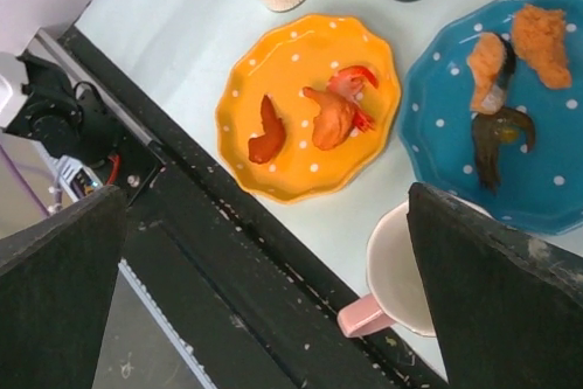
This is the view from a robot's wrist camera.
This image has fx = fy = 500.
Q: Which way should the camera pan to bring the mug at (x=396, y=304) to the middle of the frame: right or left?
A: Right.
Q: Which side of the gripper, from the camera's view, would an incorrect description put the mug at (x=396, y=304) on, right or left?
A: Left.
